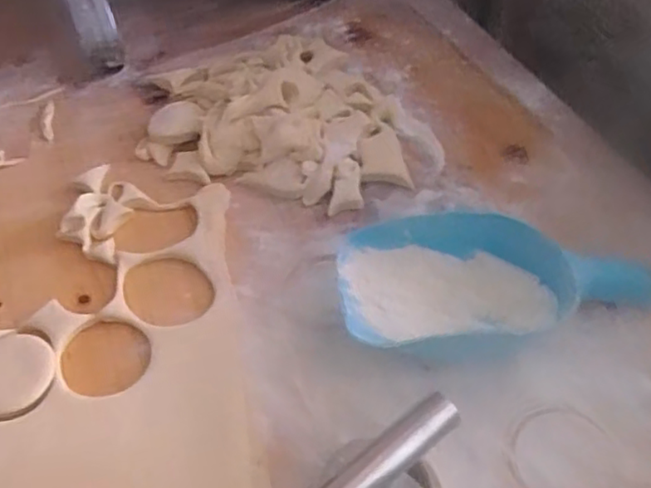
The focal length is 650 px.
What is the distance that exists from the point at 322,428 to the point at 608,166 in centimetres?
39.1

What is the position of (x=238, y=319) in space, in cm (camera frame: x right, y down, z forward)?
(-7.3, 6.4, 55.0)

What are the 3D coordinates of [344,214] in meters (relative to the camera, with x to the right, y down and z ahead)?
(0.017, -0.028, 0.615)

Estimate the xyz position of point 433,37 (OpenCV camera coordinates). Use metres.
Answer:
(0.130, -0.248, 0.786)

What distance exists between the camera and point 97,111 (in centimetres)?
72.8

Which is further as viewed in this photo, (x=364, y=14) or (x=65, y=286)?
(x=364, y=14)

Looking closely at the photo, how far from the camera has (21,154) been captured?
69.0 cm

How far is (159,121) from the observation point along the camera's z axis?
0.696m

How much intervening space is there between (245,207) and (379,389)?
8.99 inches

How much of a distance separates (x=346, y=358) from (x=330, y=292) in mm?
63

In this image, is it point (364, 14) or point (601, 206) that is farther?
point (364, 14)

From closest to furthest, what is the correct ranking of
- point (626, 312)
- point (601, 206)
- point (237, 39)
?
1. point (626, 312)
2. point (601, 206)
3. point (237, 39)

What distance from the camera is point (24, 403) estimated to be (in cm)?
50.6

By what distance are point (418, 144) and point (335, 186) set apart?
0.112 metres

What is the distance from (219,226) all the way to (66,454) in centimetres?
23.4

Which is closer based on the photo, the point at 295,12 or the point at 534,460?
the point at 534,460

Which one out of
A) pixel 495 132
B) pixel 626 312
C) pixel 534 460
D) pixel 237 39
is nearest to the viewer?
pixel 534 460

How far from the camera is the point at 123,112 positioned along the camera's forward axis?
2.361 ft

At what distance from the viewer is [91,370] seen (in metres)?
0.521

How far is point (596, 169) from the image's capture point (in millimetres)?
649

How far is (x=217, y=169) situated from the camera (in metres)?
0.652

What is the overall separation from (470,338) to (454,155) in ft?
0.819

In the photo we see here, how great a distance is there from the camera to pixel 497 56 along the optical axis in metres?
0.771
